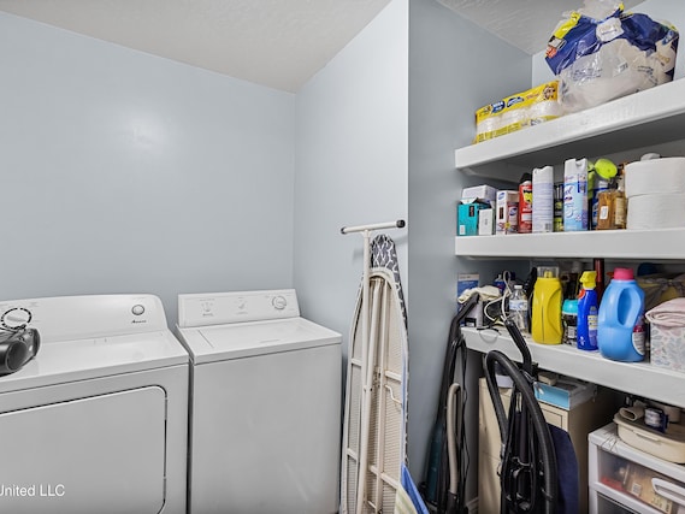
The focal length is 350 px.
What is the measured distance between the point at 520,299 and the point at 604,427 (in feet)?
1.75

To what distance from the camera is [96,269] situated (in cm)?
190

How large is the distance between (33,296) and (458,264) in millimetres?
2087

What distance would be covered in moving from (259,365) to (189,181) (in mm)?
1261

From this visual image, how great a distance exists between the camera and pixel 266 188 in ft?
7.88

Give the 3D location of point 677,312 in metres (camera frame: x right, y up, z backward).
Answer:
(0.96, -0.16, -1.00)

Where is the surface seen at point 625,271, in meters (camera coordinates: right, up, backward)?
(0.90, -0.05, -1.12)

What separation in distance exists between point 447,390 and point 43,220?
2114mm

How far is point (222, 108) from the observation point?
2238 mm

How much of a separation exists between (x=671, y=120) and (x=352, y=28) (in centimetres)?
138

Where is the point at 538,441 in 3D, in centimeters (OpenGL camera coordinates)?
(63, -59, -112)

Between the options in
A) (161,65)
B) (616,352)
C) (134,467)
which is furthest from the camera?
(161,65)

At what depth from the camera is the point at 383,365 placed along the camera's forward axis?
5.03 ft

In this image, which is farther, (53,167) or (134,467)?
(53,167)

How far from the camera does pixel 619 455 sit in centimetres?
118

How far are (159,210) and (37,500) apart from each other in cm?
141

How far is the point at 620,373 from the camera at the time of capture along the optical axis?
3.48 ft

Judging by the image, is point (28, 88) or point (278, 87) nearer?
point (28, 88)

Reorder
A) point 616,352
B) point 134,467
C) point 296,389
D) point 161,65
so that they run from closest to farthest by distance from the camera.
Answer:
1. point 616,352
2. point 134,467
3. point 296,389
4. point 161,65

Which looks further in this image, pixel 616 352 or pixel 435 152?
pixel 435 152

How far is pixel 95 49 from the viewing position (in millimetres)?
1885

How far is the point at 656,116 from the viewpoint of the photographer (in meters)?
1.03

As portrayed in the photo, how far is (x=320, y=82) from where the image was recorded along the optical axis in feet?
7.09
